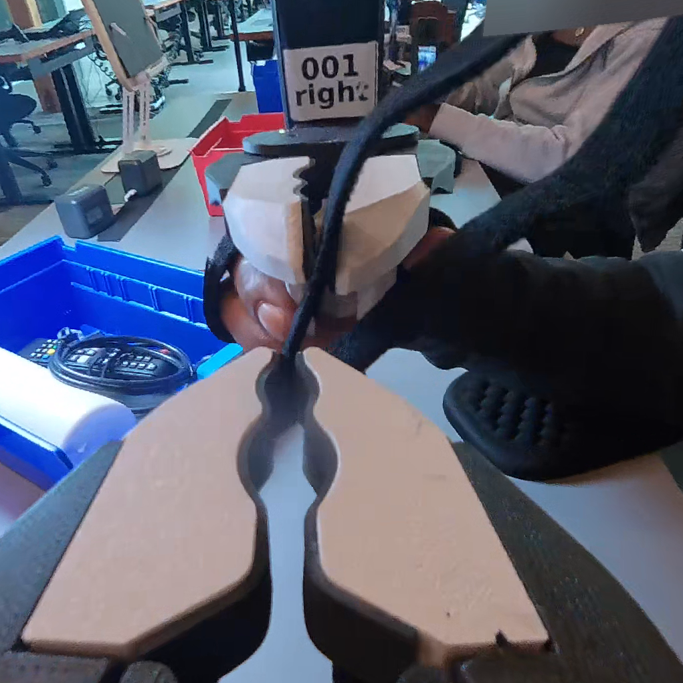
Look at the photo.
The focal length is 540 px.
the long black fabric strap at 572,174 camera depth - 16 centimetres.
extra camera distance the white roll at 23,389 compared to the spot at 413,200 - 23 centimetres.
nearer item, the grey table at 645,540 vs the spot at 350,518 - The spot at 350,518.
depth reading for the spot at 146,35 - 111 centimetres.
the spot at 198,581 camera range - 7 centimetres.
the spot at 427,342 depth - 36 centimetres.
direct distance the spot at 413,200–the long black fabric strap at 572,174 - 4 centimetres.
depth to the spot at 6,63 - 258 centimetres.
